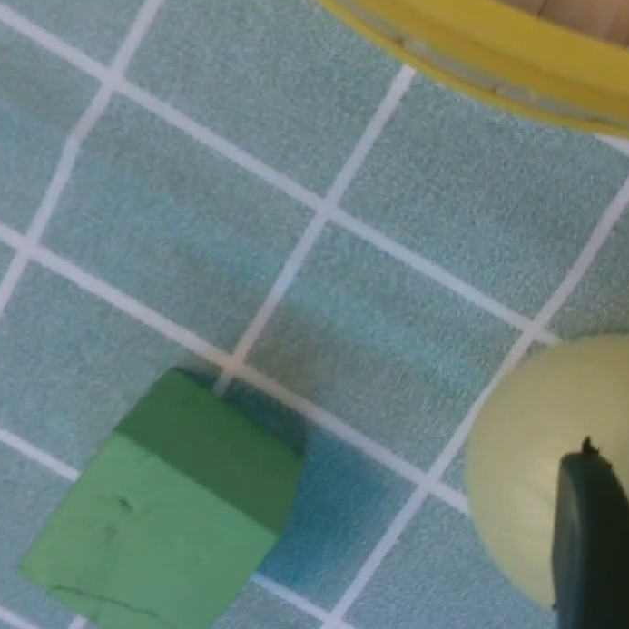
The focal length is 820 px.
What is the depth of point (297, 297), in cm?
16.8
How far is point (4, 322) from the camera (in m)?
0.175
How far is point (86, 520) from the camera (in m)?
0.146
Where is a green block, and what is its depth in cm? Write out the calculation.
Location: (165, 525)
Edges: (89, 463), (249, 577)
Apparent size = sqrt((249 - 89)^2 + (577 - 463)^2) = 196 px
Actual size: about 3.4 cm
Distance from the camera = focal length * actual size / apparent size = 820 * 3.4 / 196 = 14.2 cm
